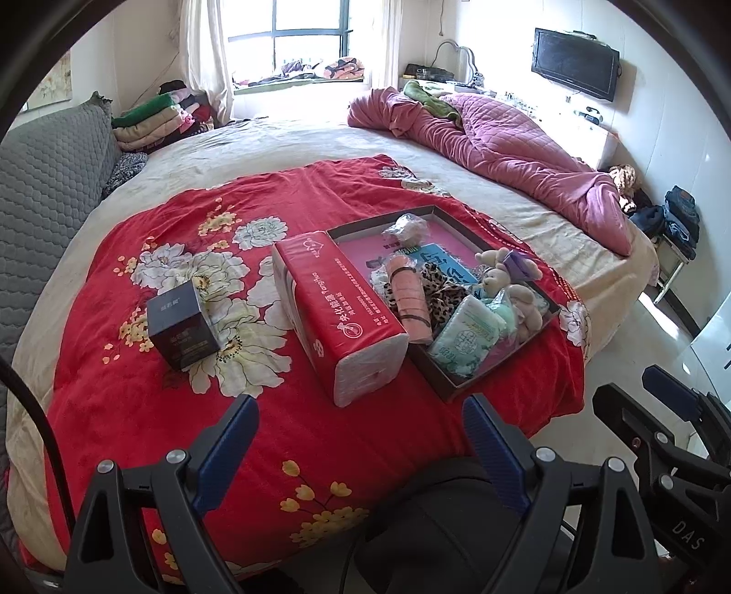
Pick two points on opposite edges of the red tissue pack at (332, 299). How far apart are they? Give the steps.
Actual size ≈ 19.6 cm
Opposite edges: (297, 235), (381, 388)
Size in pixels = √((381 − 297)² + (388 − 235)²) = 175 px
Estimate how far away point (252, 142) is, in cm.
95.1
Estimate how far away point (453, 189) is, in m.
0.640
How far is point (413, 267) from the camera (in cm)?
29.2
